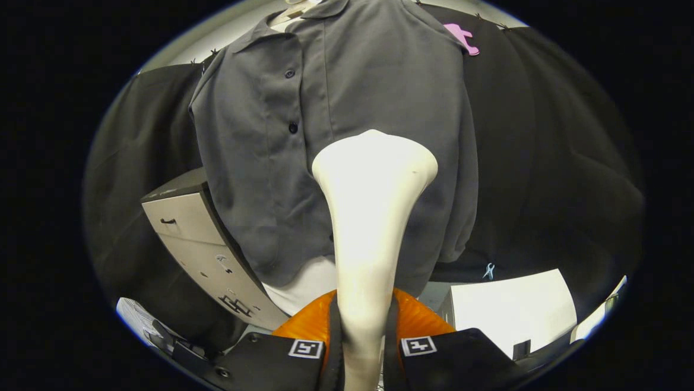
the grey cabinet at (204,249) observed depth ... 17.1 in
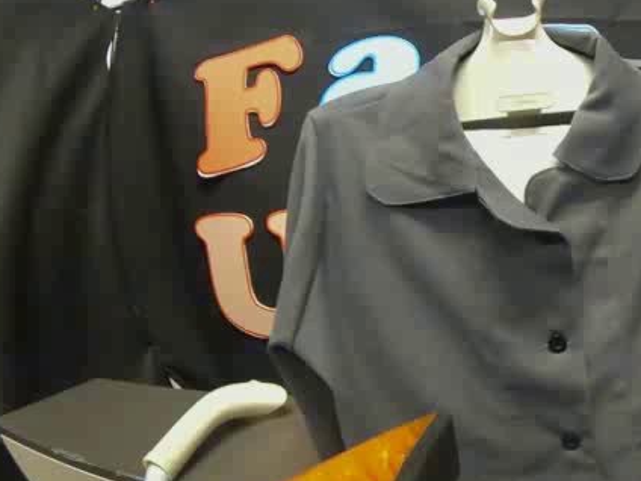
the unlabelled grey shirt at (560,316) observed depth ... 13.2 in
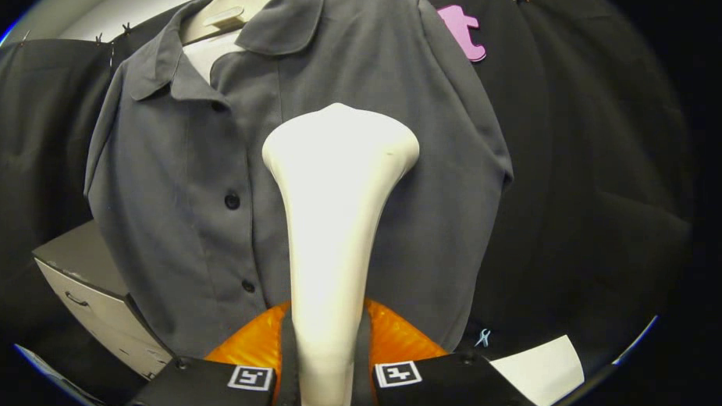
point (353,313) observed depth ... 4.2 in
